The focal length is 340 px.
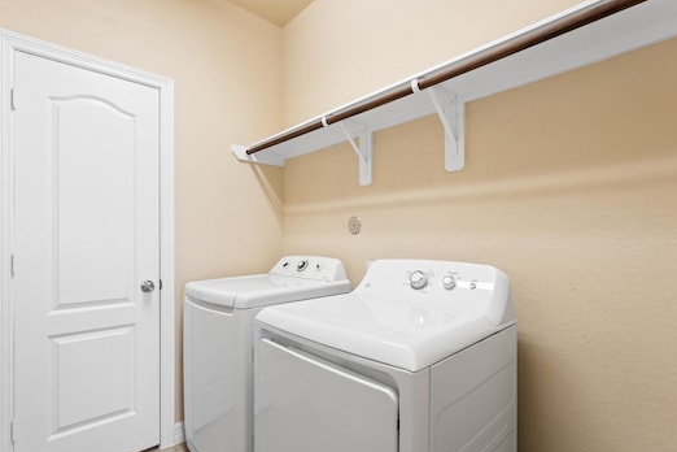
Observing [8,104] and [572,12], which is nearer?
[572,12]

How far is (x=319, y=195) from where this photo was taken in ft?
7.21

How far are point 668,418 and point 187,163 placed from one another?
2.31m

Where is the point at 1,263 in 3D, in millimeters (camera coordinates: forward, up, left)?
(1443, -161, 1450)

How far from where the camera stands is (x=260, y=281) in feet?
6.50

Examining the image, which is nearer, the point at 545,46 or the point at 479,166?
the point at 545,46

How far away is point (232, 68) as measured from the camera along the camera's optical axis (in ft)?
7.48

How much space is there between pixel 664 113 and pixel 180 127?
2.12 meters

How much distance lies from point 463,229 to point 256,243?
1.37m

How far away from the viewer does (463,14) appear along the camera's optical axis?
5.04 feet

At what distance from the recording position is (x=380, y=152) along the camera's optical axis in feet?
6.06

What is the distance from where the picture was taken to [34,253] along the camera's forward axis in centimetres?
153

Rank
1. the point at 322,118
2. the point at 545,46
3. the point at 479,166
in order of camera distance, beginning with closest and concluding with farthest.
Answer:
the point at 545,46 → the point at 479,166 → the point at 322,118

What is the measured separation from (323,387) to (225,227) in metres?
1.48

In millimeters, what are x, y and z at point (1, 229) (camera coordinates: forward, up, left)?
(1451, -17, 1450)

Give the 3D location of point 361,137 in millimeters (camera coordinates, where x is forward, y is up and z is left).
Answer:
(1893, 474, -120)

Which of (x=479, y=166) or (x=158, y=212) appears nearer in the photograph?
(x=479, y=166)

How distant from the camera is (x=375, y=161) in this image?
1.87 meters

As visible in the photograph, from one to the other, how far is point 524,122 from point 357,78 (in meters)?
1.00

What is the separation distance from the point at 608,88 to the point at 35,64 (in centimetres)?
230

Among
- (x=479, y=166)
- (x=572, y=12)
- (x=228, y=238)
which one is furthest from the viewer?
(x=228, y=238)

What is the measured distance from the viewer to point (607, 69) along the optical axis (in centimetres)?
116

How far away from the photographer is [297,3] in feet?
7.66
